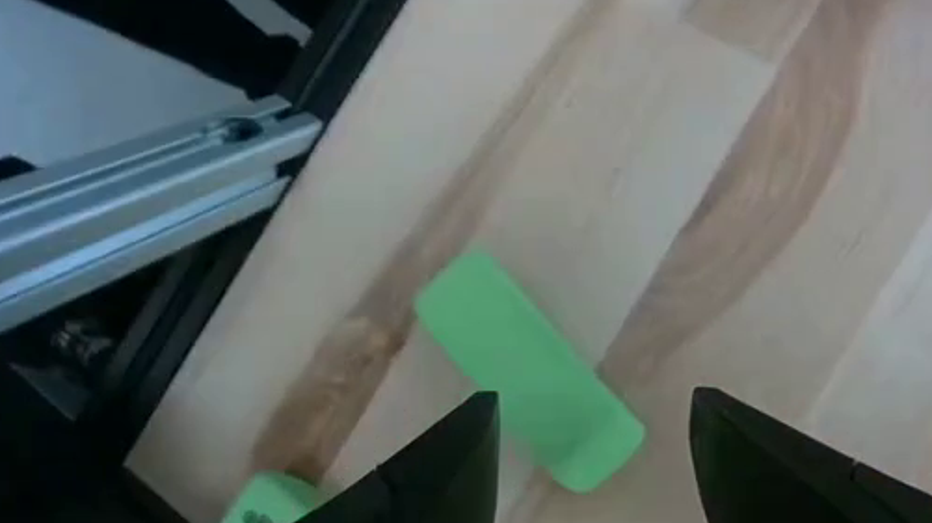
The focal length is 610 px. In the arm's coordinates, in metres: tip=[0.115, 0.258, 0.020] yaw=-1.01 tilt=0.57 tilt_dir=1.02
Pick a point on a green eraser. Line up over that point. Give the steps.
Green eraser: at (562, 410)
Spot straight below the gripper: (625, 421)
Offset right in the picture ~ -0.013 m
Offset up in the picture ~ 0.002 m
Picture right, in the arm's axes = (cos(yaw), sin(yaw)) = (cos(-1.01), sin(-1.01)) = (0.532, -0.847)
Picture up, in the arm's axes = (-sin(yaw), cos(yaw)) = (0.847, 0.532)
Move = offset right * picture right + offset up * picture up = -0.013 * (0.532, -0.847) + 0.002 * (0.847, 0.532) = (-0.005, 0.012) m
Target = tip + move = (0.115, 0.258) + (-0.005, 0.012) = (0.110, 0.270) m
Length of the move = sqrt((-0.005)**2 + 0.012**2) = 0.013 m
Lined up before the move (within 0.02 m)? 0.013 < 0.02, so yes
